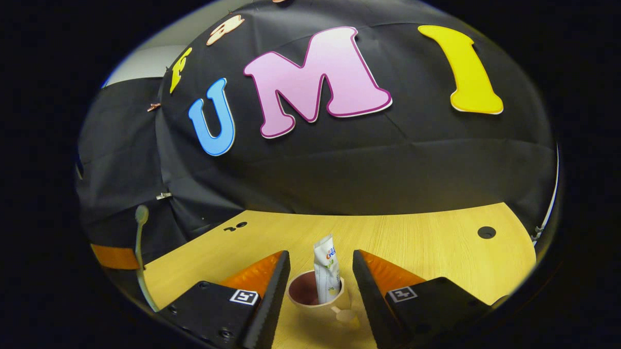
**Question:** Need depth of the toothpaste tube located at (325,269) from the camera. In m, please. Roughly is fine. Answer in a sentence.
**Answer:** It's about 0.16m away.

**Question:** Which sits closer to the camera, the beige cup located at (301,300) or pixel (262,173), in this frame? Answer in a sentence.
**Answer:** It looks like the beige cup located at (301,300) is nearer.

**Question:** Need to know the nearer one: pixel (261,102) or pixel (281,272). Tell me briefly.
**Answer:** pixel (281,272)

**Question:** Pixel (431,197): how much farther than pixel (442,255), in m? Roughly is fine. Answer in a sentence.
**Answer:** I'd say 0.14m.

**Question:** distance camera pixel (294,244)
In m, please. Roughly is fine. Answer in a sentence.
**Answer:** It's about 0.41m away.

**Question:** Depth of pixel (430,255) from the viewer, in m? Roughly is fine. Tell me briefly.
**Answer:** 0.22m.

**Question:** how far apart pixel (261,102) and pixel (431,197)
In m, please. Roughly is fine. Tell me briefly.
**Answer:** 0.54m

